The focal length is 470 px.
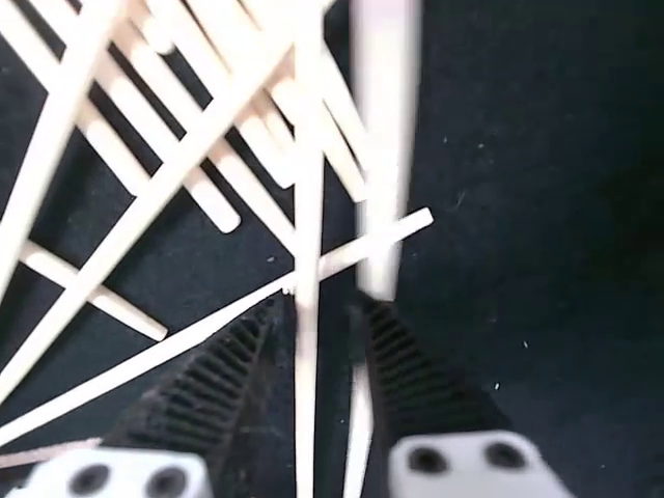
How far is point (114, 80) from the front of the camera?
10.5cm

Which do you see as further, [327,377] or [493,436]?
[327,377]

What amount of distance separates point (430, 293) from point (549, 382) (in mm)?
49

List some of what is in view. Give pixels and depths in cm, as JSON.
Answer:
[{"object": "chopstick", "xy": [306, 239], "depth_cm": 12.1}]

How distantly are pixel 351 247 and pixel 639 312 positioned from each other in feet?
0.265

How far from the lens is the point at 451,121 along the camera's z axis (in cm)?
10.7

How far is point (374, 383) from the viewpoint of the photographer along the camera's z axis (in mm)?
97

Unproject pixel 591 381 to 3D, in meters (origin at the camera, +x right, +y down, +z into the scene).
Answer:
(0.079, 0.041, 0.141)

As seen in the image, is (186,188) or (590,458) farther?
(590,458)

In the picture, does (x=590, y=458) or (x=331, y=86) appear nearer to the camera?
(x=331, y=86)

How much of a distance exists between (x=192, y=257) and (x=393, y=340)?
0.188ft

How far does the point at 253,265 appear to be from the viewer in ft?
0.415

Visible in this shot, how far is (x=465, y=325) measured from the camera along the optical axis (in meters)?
0.134

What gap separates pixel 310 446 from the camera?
158 mm

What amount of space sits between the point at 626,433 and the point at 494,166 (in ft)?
0.343

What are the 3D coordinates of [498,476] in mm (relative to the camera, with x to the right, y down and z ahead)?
(27, 36, 74)

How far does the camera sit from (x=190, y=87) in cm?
10.5

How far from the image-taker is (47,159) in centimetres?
11.4
